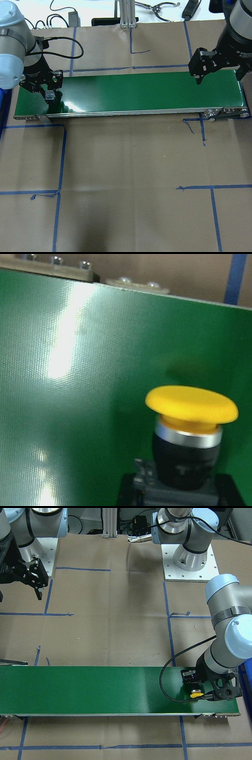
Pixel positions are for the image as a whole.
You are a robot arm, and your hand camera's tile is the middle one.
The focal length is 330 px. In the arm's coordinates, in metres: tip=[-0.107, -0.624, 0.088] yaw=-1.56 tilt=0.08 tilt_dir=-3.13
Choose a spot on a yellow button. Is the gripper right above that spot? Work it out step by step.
Yellow button: pixel (191, 405)
Going straight down, the gripper lands at: (181, 493)
Error right in the picture: about 0.003 m
Error up in the picture: about 0.048 m
Picture right, in the arm's axes = (cos(yaw), sin(yaw)) = (cos(-1.56), sin(-1.56)) = (0.011, -1.000)
Picture up, in the arm's axes = (-sin(yaw), cos(yaw)) = (1.000, 0.011)
Move = error right * picture right + error up * picture up = 0.003 * (0.011, -1.000) + 0.048 * (1.000, 0.011) = (0.048, -0.002) m
Goal = tip + move = (-0.107, -0.624) + (0.048, -0.002) = (-0.059, -0.626) m
Distance to move = sqrt(0.048^2 + (-0.002)^2) = 0.048 m
Lined up (within 0.02 m)? 0.048 >= 0.02, so no
